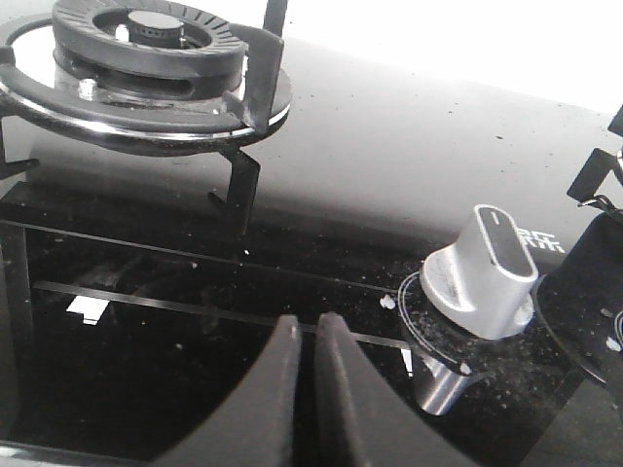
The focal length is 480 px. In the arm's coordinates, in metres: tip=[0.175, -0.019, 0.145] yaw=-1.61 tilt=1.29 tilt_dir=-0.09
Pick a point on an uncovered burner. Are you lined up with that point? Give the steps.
Uncovered burner: at (147, 58)
Spot straight below the gripper: (283, 427)
Offset right in the picture ≈ -0.088 m
Offset up in the picture ≈ 0.183 m
Picture right, in the arm's axes = (cos(yaw), sin(yaw)) = (cos(-1.61), sin(-1.61)) = (-0.039, -0.999)
Picture up, in the arm's axes = (-sin(yaw), cos(yaw)) = (0.999, -0.039)
Move = offset right × picture right + offset up × picture up = -0.088 × (-0.039, -0.999) + 0.183 × (0.999, -0.039) = (0.186, 0.081) m
Target = tip + move = (0.175, -0.019) + (0.186, 0.081) = (0.361, 0.062) m
Distance to move = √(0.186² + 0.081²) = 0.203 m
Lined up (within 0.02 m)? 0.203 ≥ 0.02, so no
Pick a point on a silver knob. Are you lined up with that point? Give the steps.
Silver knob: at (484, 273)
Spot straight below the gripper: (283, 427)
Offset right in the picture ≈ 0.061 m
Offset up in the picture ≈ 0.046 m
Picture right, in the arm's axes = (cos(yaw), sin(yaw)) = (cos(-1.61), sin(-1.61)) = (-0.039, -0.999)
Picture up, in the arm's axes = (-sin(yaw), cos(yaw)) = (0.999, -0.039)
Move = offset right × picture right + offset up × picture up = 0.061 × (-0.039, -0.999) + 0.046 × (0.999, -0.039) = (0.044, -0.063) m
Target = tip + move = (0.175, -0.019) + (0.044, -0.063) = (0.219, -0.082) m
Distance to move = √(0.044² + (-0.063)²) = 0.077 m
Lined up (within 0.02 m)? 0.077 ≥ 0.02, so no
